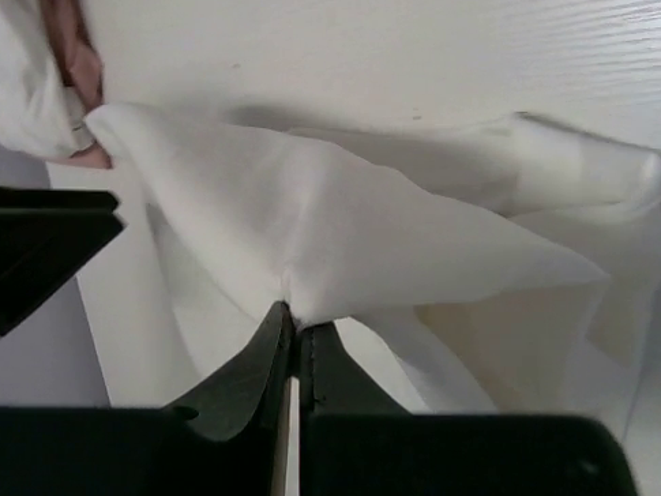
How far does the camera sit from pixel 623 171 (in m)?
0.201

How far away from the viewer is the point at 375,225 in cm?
17.5

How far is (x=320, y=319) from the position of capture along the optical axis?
5.19 inches

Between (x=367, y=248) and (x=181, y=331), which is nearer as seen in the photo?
(x=367, y=248)

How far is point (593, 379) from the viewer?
23.0cm

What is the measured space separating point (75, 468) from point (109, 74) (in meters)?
0.549

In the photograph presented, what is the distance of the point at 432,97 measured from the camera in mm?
254

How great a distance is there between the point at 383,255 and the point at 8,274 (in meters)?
0.222

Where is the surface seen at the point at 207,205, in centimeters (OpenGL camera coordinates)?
(-4.4, 1.6, -19.3)

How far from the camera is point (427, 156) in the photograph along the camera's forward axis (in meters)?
0.265

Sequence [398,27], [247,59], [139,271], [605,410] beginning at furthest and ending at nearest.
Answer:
1. [139,271]
2. [247,59]
3. [398,27]
4. [605,410]

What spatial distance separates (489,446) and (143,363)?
69.8cm

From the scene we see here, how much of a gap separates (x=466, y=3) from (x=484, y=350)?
0.161 metres

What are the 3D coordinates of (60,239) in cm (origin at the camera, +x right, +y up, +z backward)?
(-14.9, 0.5, -29.2)

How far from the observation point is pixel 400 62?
0.861ft

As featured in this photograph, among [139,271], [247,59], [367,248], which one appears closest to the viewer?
[367,248]

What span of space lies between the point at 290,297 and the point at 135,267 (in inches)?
19.86

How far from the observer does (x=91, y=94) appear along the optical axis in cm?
52.6

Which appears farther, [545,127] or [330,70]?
[330,70]

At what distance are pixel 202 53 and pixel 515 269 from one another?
0.290 m

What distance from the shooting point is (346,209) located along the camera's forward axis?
180 millimetres

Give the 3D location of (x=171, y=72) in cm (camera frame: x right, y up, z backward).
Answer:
(-12.7, 14.0, -42.5)
